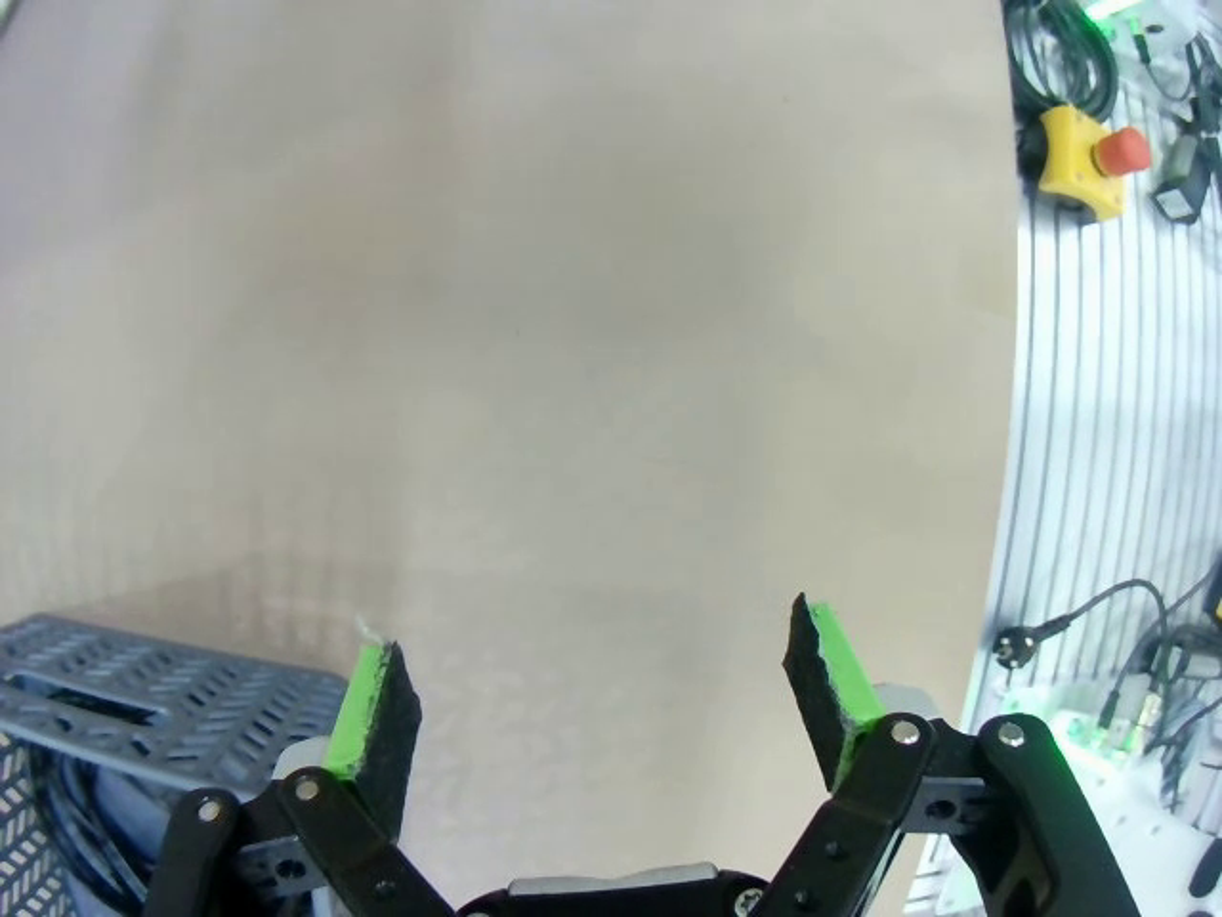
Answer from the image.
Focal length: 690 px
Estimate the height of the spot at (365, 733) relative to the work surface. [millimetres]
191
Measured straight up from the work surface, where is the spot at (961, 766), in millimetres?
216
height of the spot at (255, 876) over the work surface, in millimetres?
211
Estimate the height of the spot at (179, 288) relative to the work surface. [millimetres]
0
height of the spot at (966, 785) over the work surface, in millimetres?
219
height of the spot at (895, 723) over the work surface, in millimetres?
209
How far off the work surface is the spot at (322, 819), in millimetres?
212
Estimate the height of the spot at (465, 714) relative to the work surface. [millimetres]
0
